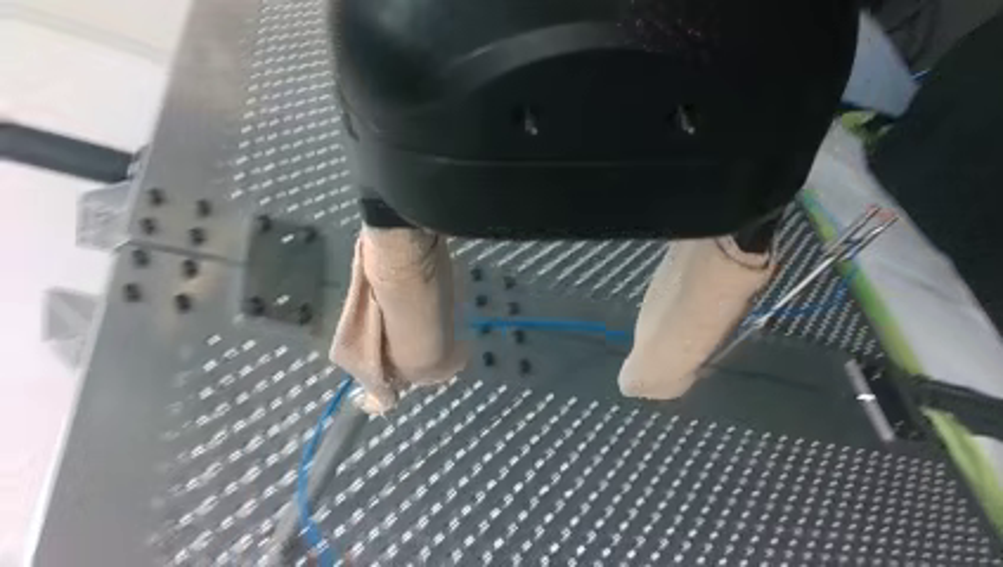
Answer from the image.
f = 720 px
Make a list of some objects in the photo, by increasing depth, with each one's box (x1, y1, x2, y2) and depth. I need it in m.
silver metal rod: [265, 390, 369, 567], 0.298 m
blue cable: [468, 317, 632, 343], 0.549 m
silver metal rod: [845, 359, 897, 442], 0.752 m

